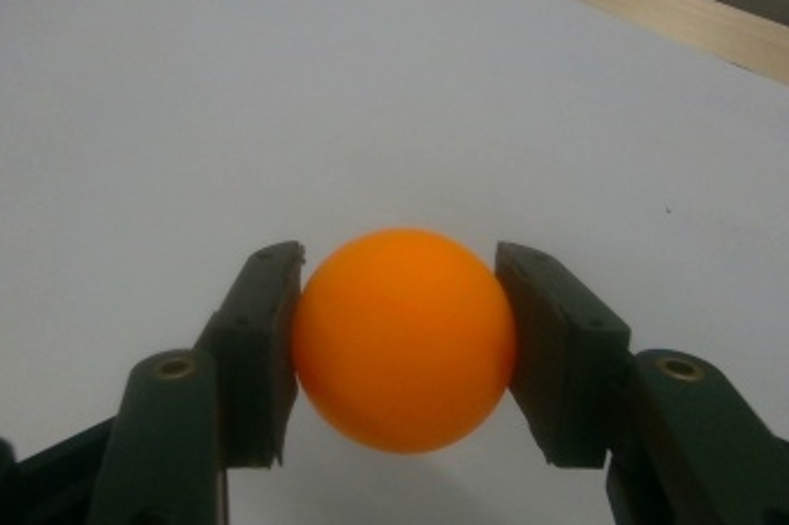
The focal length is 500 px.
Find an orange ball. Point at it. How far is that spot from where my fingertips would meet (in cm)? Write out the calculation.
Where the fingertips would meet: at (392, 276), depth ≈ 11.2 cm
Orange ball: at (403, 320), depth ≈ 7.6 cm
Ahead = object depth - fingertip depth = 7.6 - 11.2 = -3.6 cm
Right of the fingertips ≈ -0.1 cm
Down from the fingertips ≈ 0.4 cm
Distance = √(ahead² + right² + down²) = √((-3.6)² + (-0.1)² + 0.4²) = 3.6 cm
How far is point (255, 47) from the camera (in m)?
0.256
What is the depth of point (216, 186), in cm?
20.5
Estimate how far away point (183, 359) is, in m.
0.069
